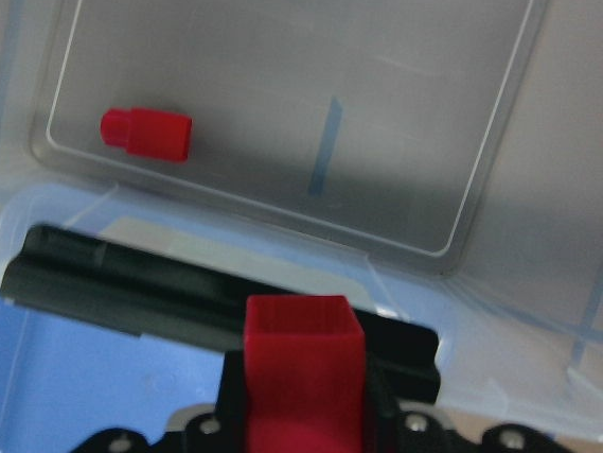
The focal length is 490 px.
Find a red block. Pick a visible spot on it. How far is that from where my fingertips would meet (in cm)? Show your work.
Where the fingertips would meet: pixel (304, 376), depth ≈ 16.0 cm
Red block: pixel (149, 134), depth ≈ 32.0 cm
Ahead = object depth - fingertip depth = 32.0 - 16.0 = 16.0 cm
Right of the fingertips ≈ -8.9 cm
Down from the fingertips ≈ -10.0 cm
Total distance = √(ahead² + right² + down²) = √(16.0² + (-8.9)² + (-10.0)²) = 20.9 cm
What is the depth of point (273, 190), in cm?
36.3
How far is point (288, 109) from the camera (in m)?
0.357
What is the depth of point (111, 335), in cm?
37.3
